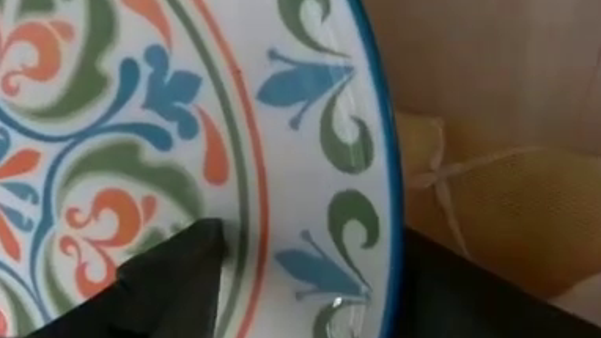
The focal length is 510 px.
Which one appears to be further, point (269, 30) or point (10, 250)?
point (10, 250)

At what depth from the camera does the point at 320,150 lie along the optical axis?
0.281 ft

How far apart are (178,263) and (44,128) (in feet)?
0.156

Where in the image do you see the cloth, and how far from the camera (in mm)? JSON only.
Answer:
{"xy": [560, 227], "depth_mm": 94}

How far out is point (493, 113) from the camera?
10.1cm

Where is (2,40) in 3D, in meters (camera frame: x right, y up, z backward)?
(-0.061, 0.027, -0.098)

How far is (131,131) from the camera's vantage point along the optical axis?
0.097 metres

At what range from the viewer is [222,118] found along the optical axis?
0.298ft

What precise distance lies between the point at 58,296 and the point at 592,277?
0.107m

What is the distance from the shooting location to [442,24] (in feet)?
0.325

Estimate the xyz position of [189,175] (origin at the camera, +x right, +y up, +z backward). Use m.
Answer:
(-0.021, -0.001, -0.096)

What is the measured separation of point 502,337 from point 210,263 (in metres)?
0.042

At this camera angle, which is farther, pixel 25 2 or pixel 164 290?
pixel 25 2

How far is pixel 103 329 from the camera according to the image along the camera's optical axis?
5.9 cm

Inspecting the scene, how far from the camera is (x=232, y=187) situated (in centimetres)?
9.3

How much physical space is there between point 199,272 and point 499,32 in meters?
0.070

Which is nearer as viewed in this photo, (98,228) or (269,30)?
(269,30)

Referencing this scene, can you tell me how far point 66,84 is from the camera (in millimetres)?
98
